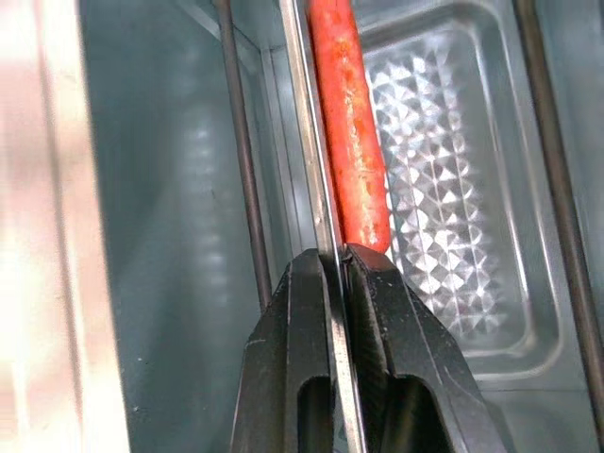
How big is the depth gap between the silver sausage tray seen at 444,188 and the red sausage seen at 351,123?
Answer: 7.6in
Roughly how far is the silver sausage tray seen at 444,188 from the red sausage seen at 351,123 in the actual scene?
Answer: 8.6in
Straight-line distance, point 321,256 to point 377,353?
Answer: 1.2in
